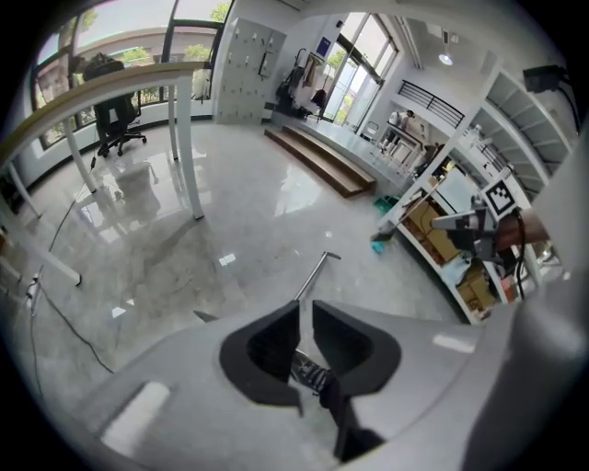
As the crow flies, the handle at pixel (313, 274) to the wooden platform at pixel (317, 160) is 1.4 m.
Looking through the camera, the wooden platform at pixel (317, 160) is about 1.6 m away.
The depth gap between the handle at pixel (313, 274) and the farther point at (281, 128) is 1.6 m.
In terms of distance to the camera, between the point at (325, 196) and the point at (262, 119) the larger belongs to the point at (262, 119).
